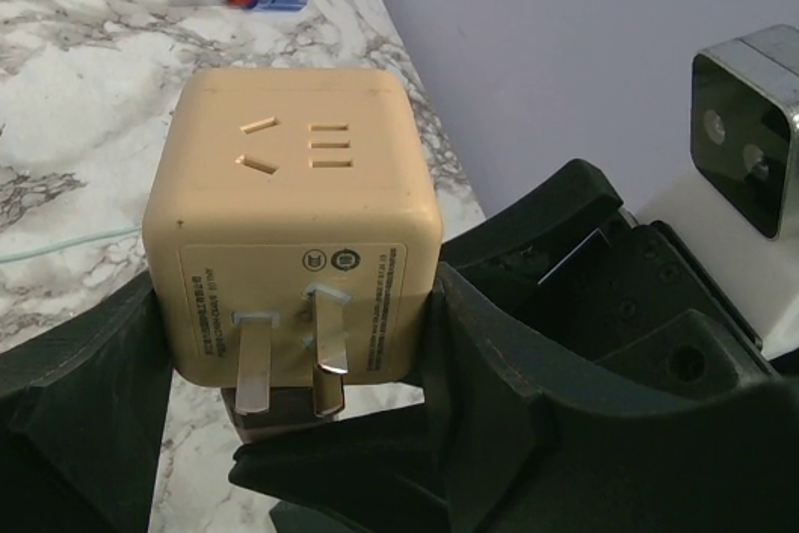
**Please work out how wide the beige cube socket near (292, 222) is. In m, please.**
Somewhere near 0.05 m.

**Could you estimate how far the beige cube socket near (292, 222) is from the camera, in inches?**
About 4 in.

